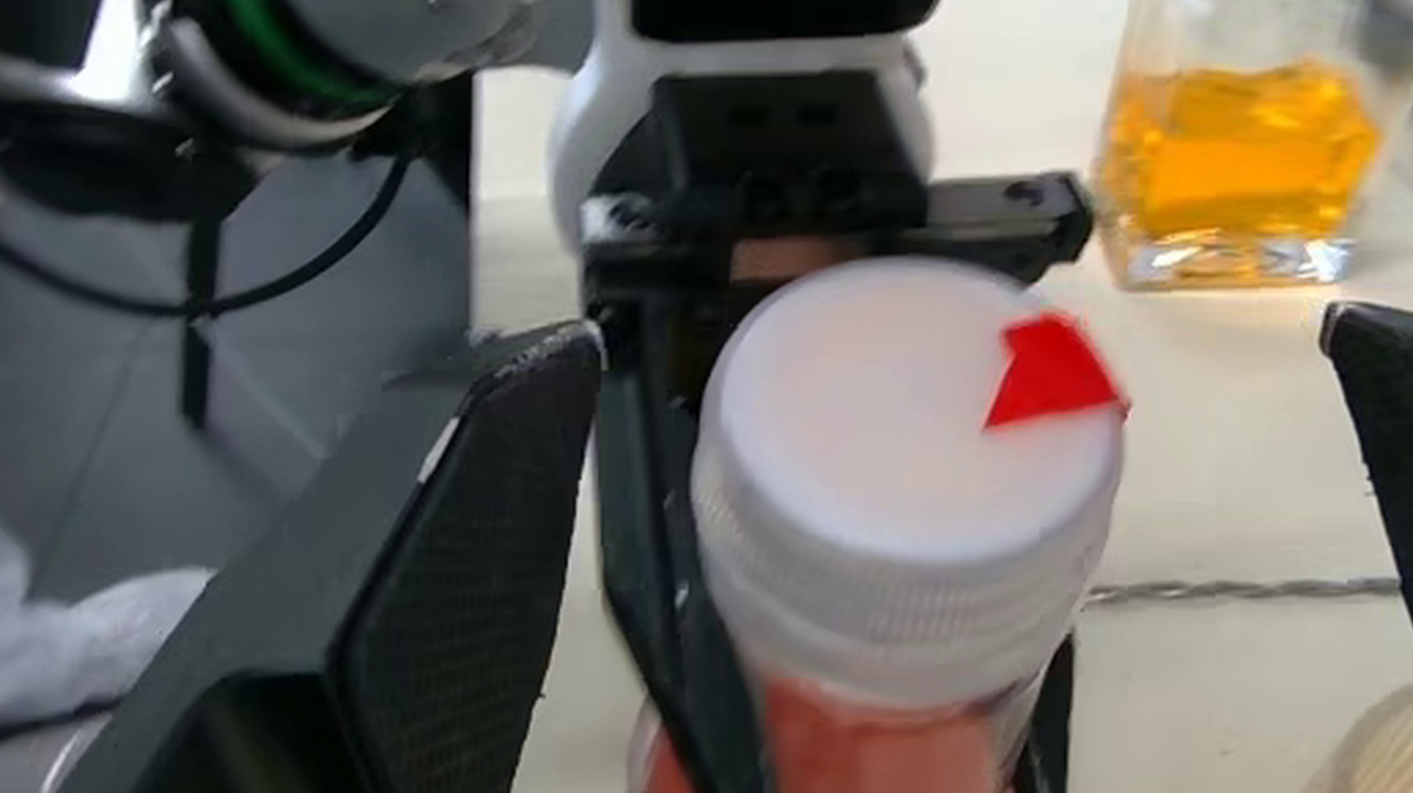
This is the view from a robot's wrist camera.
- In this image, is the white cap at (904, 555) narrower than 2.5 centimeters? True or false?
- false
